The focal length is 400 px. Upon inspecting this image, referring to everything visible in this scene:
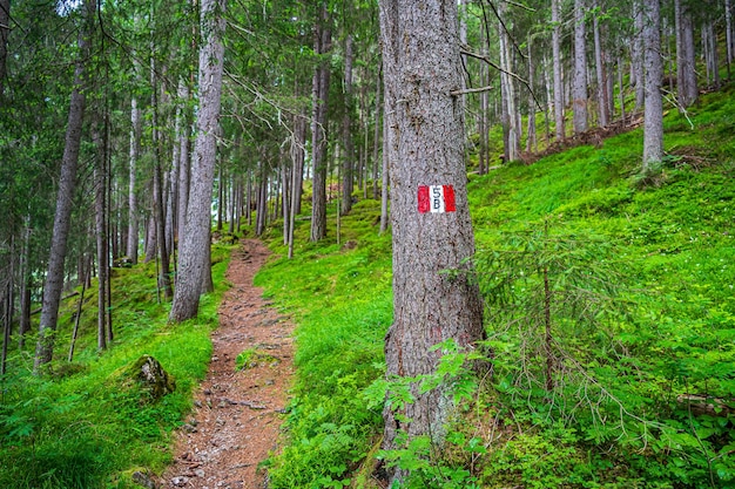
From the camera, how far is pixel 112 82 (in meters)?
7.56

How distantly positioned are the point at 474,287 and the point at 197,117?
28.9ft

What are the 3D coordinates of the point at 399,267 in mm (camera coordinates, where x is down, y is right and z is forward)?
(180, 247, 3082)

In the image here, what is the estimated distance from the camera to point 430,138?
2.98 m

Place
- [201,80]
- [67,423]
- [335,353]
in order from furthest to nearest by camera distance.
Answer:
[201,80]
[335,353]
[67,423]

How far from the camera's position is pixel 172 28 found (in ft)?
22.5

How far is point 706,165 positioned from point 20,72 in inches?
493

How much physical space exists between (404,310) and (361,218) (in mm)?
18619

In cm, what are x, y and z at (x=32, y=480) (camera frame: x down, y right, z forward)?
(183, -259, 312)

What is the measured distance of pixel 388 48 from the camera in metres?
3.27

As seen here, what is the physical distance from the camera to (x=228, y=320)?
1005cm

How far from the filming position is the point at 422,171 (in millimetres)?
2992

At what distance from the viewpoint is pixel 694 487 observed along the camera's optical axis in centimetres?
214

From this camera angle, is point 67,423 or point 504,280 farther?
point 67,423

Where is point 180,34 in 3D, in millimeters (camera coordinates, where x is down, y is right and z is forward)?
(-4230, -3769, 8109)

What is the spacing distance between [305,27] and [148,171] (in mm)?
10261

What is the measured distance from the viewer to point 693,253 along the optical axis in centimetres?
602

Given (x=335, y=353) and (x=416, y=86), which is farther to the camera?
(x=335, y=353)

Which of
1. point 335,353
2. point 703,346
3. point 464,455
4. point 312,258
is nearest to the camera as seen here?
point 464,455

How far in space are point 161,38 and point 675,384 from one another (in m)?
8.41

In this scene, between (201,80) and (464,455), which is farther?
(201,80)

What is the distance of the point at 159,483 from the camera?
3750mm

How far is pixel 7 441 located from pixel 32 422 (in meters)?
0.22
